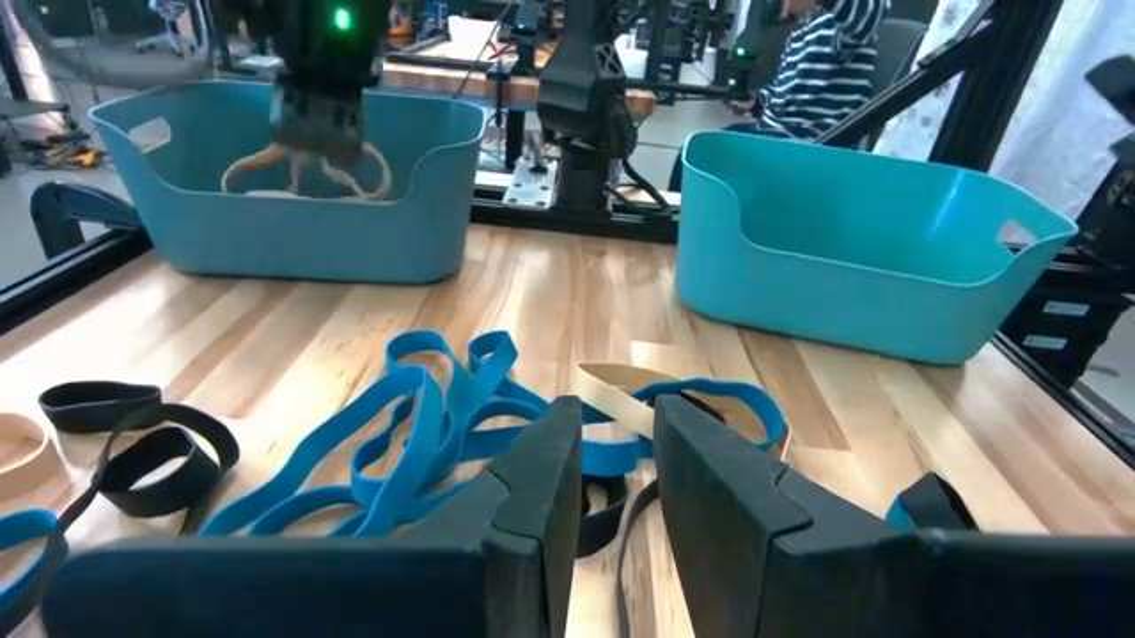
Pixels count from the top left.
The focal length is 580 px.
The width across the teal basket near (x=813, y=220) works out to 24.2 cm.
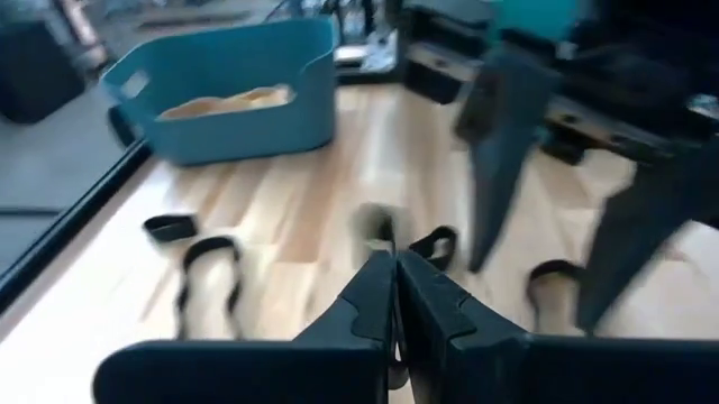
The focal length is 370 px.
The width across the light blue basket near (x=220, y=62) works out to 24.9 cm.
